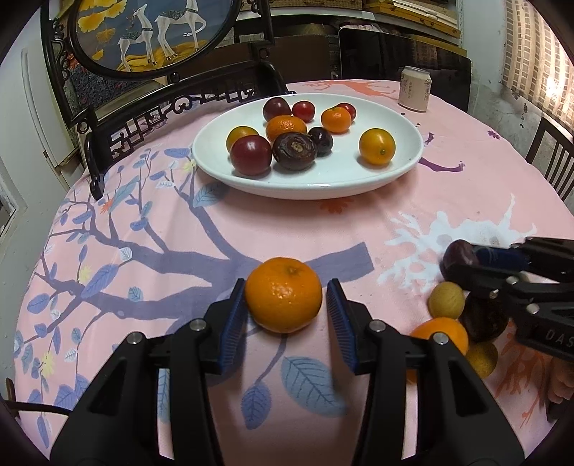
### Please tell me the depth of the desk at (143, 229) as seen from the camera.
Approximately 17.9 centimeters

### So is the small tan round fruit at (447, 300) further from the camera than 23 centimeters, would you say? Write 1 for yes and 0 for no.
0

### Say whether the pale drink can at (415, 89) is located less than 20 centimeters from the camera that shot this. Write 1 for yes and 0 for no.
0

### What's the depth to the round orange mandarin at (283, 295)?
Approximately 10.0 centimeters

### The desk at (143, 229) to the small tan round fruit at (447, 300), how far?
Approximately 24.9 centimeters

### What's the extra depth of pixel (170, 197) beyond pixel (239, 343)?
Approximately 9.4 centimeters

